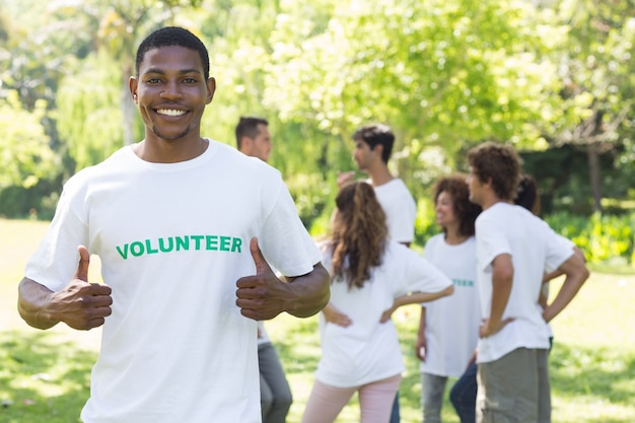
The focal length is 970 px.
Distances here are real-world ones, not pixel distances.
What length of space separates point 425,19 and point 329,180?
888 centimetres

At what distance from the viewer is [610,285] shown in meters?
15.1

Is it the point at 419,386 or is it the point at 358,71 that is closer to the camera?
the point at 419,386

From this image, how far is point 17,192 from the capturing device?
45.0 metres

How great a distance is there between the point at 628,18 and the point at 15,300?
49.7ft

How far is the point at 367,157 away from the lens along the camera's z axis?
6473 mm

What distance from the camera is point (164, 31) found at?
2.93 metres

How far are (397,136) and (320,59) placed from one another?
3054 millimetres

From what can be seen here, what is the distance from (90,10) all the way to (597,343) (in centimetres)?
1975

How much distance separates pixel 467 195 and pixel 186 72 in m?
3.36

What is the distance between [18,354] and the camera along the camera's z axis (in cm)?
1020

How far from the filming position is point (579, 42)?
22.9 metres

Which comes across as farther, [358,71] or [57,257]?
[358,71]

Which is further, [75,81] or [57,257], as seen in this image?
[75,81]

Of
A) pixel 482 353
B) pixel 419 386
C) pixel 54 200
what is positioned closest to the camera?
pixel 482 353

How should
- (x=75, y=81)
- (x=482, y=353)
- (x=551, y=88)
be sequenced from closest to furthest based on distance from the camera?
(x=482, y=353)
(x=551, y=88)
(x=75, y=81)

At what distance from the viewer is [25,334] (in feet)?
38.4

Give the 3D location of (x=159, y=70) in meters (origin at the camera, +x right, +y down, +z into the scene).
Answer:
(-0.46, -0.42, 2.85)

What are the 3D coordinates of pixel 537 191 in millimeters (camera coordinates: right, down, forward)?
(1352, -125, 5961)

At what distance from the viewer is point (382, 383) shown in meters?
5.07

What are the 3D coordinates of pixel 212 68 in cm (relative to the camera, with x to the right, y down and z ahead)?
(-247, -336, 2273)

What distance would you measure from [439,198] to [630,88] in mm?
18134

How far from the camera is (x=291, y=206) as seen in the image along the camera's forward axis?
9.73 ft
